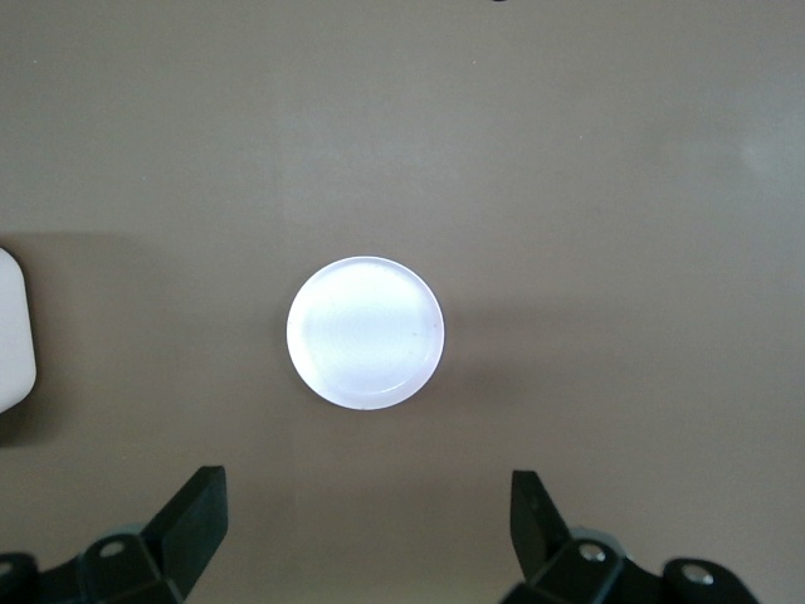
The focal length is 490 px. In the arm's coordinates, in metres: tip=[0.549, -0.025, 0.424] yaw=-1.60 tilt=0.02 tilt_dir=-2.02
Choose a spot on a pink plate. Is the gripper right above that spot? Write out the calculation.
Pink plate: at (365, 332)
Going straight down, the gripper lands at: (385, 309)
Error right in the image ≈ -0.025 m
Error up in the image ≈ -0.028 m
Image right, in the arm's axes = (cos(yaw), sin(yaw)) = (cos(-1.60), sin(-1.60)) = (-0.029, -1.000)
Image up, in the arm's axes = (-sin(yaw), cos(yaw)) = (1.000, -0.029)
Move = error right × image right + error up × image up = -0.025 × (-0.029, -1.000) + (-0.028) × (1.000, -0.029) = (-0.027, 0.026) m
Target = tip + move = (0.549, -0.025) + (-0.027, 0.026) = (0.522, 0.001) m
Length of the move = √((-0.027)² + 0.026²) = 0.037 m
Lined up (within 0.02 m)? 0.037 ≥ 0.02, so no
